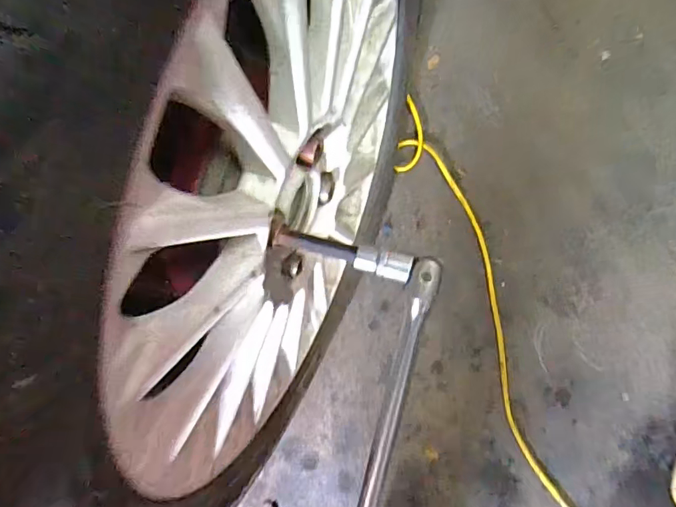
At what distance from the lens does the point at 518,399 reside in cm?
61.4

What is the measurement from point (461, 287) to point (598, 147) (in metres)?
0.246

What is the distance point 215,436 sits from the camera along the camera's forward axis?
36.9 cm

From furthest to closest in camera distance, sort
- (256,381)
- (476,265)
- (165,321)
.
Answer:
1. (476,265)
2. (256,381)
3. (165,321)

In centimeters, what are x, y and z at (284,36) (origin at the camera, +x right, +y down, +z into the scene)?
(-2.9, -12.0, 27.5)

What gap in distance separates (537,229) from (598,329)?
143 mm

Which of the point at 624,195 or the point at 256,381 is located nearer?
the point at 256,381

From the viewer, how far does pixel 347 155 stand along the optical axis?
0.442 m

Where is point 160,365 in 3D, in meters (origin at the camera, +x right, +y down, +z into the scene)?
(-0.088, 0.056, 0.248)

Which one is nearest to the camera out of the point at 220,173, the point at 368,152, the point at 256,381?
the point at 220,173

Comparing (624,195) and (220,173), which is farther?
(624,195)

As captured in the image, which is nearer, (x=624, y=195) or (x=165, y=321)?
(x=165, y=321)

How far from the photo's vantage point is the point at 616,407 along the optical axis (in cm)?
59.0

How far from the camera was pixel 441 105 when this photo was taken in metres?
0.648

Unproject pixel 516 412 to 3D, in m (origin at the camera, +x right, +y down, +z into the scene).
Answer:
(0.224, 0.199, 0.614)

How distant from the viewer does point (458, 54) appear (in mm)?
648

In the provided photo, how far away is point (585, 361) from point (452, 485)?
23.0cm

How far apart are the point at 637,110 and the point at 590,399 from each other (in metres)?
0.363

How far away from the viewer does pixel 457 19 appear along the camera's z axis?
0.647m

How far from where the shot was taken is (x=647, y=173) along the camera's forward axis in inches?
23.81

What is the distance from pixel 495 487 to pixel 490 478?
1.3 cm

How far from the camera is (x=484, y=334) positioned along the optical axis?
24.51 inches
